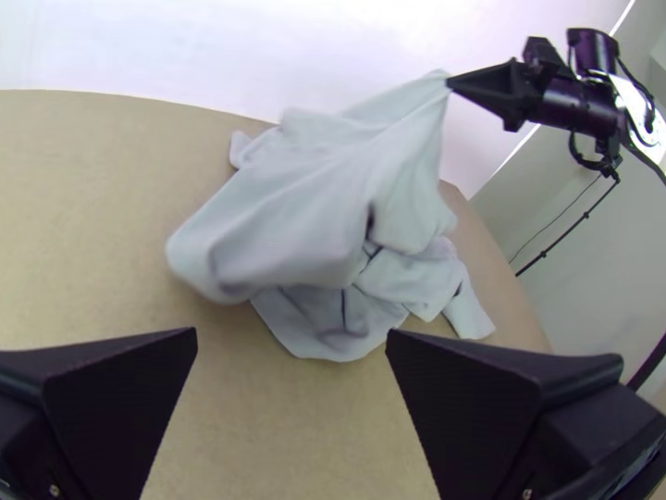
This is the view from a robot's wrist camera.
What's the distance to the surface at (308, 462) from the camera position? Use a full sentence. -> The camera is separated from the surface at (308, 462) by 7.7 inches.
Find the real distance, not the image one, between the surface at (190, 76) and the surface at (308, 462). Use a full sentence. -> The straight-line distance between the surface at (190, 76) and the surface at (308, 462) is 18.4 inches.
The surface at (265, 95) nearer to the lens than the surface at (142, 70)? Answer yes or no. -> no
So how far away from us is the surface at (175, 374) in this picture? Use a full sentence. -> Along the camera's viewing axis, the surface at (175, 374) is 3.2 inches out.
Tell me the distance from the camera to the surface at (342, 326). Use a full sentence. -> The image puts the surface at (342, 326) at a depth of 11.5 inches.
